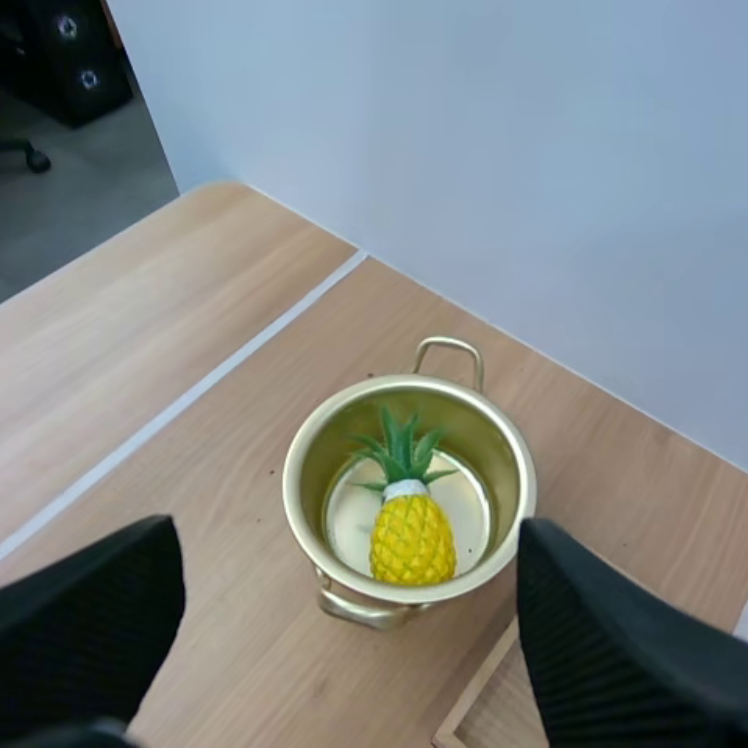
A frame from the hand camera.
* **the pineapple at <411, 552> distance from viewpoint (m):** 0.381
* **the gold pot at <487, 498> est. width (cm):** 16.3
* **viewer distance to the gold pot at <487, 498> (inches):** 17.9
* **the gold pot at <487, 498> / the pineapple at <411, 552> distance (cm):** 9.4
